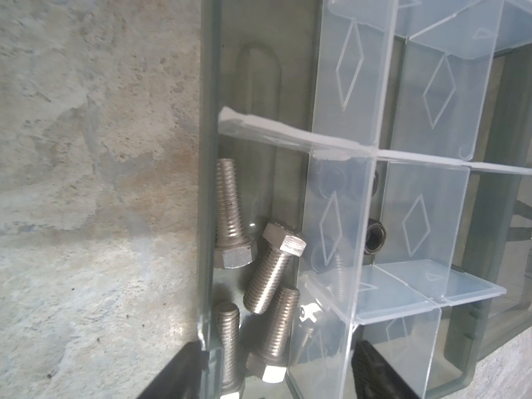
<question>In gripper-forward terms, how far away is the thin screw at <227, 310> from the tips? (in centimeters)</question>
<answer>3.9 cm</answer>
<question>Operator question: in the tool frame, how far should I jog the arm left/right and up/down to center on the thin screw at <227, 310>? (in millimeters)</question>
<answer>left 29 mm, down 22 mm</answer>
